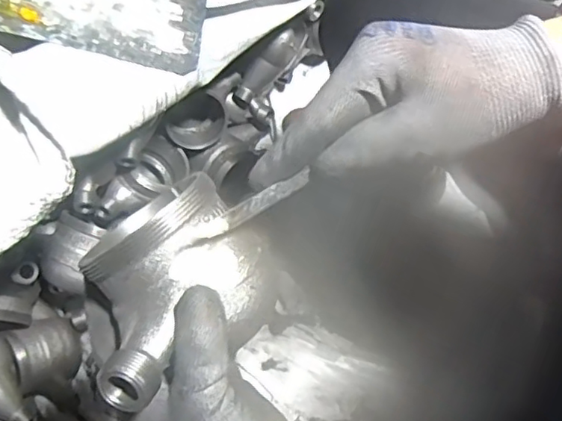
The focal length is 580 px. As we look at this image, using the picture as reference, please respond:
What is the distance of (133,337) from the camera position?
26.3 cm

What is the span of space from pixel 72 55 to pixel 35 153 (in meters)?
0.119

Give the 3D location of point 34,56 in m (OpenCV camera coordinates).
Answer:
(-0.222, -0.139, 0.534)

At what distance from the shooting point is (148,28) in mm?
583

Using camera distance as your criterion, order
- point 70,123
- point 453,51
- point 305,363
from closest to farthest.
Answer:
point 453,51 < point 70,123 < point 305,363

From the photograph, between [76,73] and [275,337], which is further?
[275,337]

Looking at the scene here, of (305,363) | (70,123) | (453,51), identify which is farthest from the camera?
(305,363)

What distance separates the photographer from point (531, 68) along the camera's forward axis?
0.237 m

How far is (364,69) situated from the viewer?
0.247 m

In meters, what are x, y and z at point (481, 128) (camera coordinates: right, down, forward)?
(0.085, -0.035, 0.244)

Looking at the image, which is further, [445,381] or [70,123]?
[445,381]

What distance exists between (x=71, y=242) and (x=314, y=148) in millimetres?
443

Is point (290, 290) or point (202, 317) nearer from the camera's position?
point (202, 317)

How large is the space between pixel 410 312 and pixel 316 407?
0.547ft

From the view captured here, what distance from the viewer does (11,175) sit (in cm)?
47.0

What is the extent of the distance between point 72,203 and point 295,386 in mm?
328

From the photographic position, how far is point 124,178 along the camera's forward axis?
66.5 centimetres

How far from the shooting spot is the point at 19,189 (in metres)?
0.464

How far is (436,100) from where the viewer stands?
0.779ft

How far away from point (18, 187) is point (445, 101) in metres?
0.356

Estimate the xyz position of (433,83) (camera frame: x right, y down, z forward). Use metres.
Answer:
(0.063, -0.052, 0.237)

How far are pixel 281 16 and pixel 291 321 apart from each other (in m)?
0.362

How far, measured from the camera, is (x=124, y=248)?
0.873 ft
